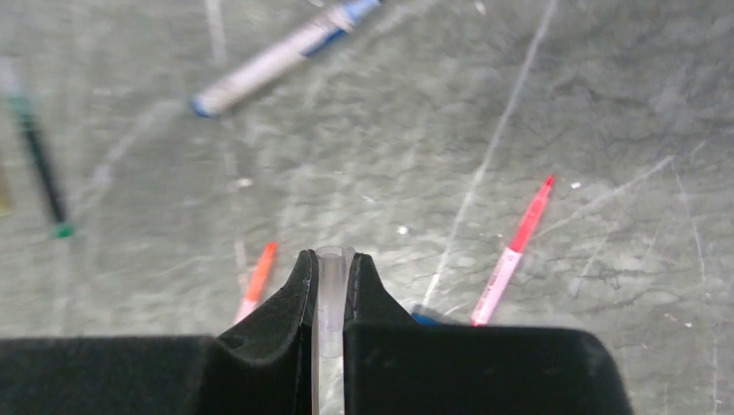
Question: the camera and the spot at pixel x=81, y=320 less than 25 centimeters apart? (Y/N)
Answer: N

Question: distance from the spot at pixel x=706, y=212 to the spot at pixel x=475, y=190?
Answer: about 11.5 centimeters

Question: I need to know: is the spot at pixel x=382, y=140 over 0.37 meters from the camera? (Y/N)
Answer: N

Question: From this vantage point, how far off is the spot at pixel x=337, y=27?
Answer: about 23.8 centimeters

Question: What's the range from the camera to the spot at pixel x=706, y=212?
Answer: about 21.9 centimeters

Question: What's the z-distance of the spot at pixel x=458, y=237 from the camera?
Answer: about 25.6 centimeters

